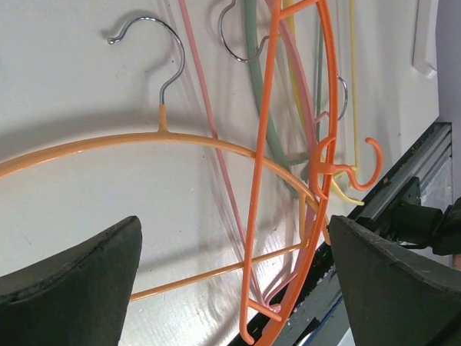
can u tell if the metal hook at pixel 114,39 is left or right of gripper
Left
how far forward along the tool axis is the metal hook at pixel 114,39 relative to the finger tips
12.9 cm
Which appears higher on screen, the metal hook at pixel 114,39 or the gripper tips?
The metal hook at pixel 114,39
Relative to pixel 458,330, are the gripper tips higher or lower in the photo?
Higher
